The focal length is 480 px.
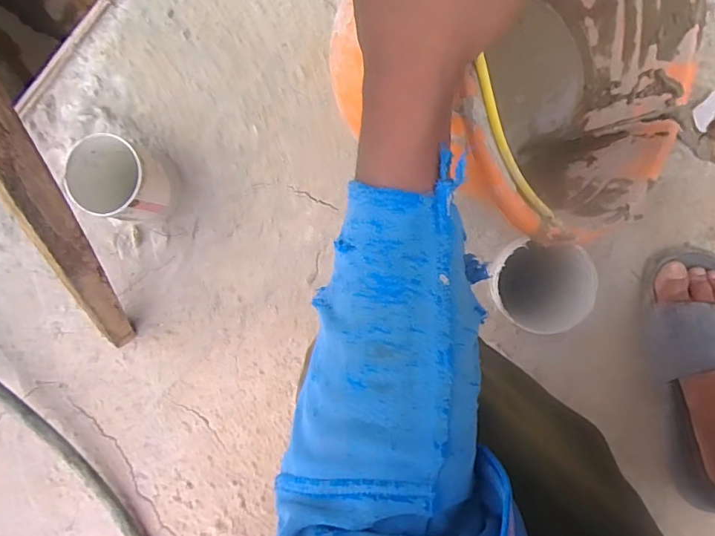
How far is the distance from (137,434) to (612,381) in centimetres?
61.8

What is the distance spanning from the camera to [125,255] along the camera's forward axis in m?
0.621

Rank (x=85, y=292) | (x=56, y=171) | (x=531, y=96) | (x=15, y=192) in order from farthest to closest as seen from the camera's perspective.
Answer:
1. (x=56, y=171)
2. (x=531, y=96)
3. (x=85, y=292)
4. (x=15, y=192)

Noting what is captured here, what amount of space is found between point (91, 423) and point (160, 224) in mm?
298

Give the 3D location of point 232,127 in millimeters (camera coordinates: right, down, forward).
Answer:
(-158, -178, 603)

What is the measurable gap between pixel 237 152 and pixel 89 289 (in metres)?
0.258

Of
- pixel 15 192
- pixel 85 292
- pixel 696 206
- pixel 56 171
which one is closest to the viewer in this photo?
pixel 15 192

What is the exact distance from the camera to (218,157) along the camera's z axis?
0.607m

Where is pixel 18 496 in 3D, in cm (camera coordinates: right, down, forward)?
(-48.1, 32.3, 67.1)

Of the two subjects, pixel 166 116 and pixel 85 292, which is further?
pixel 166 116

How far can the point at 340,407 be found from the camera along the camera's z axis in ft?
0.815

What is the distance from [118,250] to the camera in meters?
0.623

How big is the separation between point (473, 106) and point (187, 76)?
45.7 centimetres

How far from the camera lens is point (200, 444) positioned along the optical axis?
644 mm

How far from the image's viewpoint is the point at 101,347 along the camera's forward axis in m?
0.636

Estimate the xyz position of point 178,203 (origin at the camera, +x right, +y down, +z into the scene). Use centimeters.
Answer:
(-23.0, -8.2, 61.2)

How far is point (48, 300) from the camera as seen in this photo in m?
0.642

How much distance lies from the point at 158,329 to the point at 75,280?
242mm

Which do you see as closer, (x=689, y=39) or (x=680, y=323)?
(x=689, y=39)

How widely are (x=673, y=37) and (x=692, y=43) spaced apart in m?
0.017

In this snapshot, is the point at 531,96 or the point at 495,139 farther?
the point at 531,96

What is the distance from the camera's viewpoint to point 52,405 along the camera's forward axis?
0.645m

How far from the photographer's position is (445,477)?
248 millimetres
